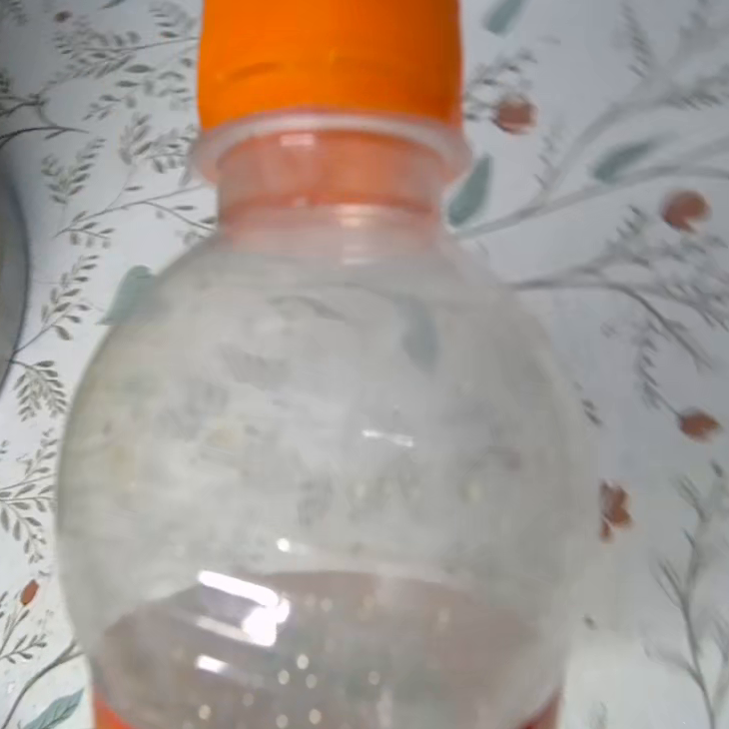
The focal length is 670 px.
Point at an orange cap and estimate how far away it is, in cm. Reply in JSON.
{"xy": [331, 9], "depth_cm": 7.0}
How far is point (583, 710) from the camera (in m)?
0.207
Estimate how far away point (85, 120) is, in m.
0.330
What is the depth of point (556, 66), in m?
0.266
